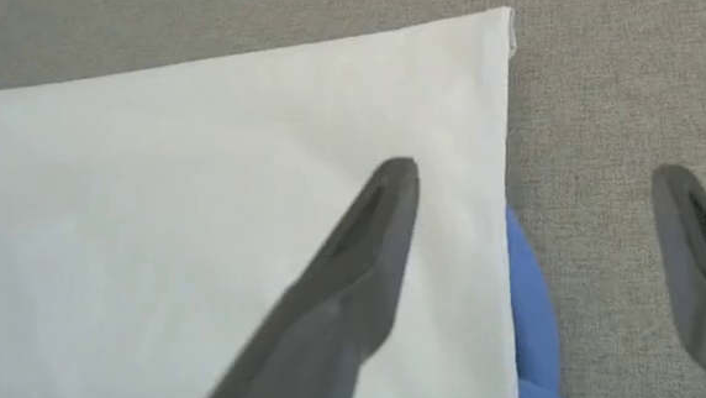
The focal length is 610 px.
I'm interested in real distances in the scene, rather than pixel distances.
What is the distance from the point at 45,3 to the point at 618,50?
364 mm

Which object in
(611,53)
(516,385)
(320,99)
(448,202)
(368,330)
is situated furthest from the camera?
(320,99)

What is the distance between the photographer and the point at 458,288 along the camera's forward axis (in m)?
0.180

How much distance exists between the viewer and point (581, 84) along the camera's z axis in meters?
0.220

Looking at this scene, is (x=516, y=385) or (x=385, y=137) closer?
(x=516, y=385)

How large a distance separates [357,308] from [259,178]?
0.545 feet

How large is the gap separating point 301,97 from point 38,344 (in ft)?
0.400

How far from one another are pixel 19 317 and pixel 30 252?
0.028 m

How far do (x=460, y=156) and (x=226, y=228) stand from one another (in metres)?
0.090

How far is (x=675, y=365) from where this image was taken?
164mm

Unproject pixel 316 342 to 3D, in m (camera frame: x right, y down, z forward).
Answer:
(-0.004, 0.017, 0.078)

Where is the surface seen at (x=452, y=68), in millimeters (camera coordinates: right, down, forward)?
(37, -48, 224)

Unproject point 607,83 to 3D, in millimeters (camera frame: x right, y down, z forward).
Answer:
(96, -43, 215)

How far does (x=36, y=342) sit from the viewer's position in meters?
0.242

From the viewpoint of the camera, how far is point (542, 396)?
159 millimetres

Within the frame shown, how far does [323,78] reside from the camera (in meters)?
0.255

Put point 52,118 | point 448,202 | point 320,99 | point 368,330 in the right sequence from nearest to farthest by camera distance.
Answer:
1. point 368,330
2. point 448,202
3. point 320,99
4. point 52,118

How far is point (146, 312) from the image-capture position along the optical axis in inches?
9.15

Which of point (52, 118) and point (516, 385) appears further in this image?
point (52, 118)

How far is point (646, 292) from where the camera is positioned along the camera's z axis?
17.6 centimetres

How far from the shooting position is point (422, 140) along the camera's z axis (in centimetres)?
21.4

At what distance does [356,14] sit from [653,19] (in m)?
0.141

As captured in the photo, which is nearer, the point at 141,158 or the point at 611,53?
the point at 611,53
